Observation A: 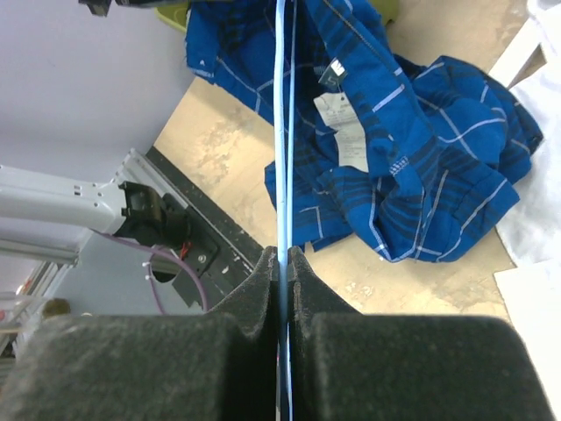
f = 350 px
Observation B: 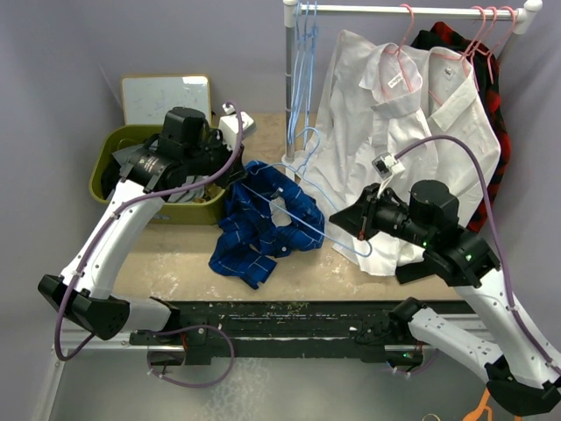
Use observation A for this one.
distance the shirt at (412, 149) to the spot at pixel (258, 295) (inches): 8.3
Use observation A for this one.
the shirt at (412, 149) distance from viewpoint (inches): 10.2
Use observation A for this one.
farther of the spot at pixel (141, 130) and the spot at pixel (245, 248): spot at pixel (141, 130)
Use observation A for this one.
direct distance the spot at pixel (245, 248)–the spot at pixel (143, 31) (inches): 19.3
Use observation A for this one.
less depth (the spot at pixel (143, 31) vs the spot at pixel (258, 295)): spot at pixel (258, 295)
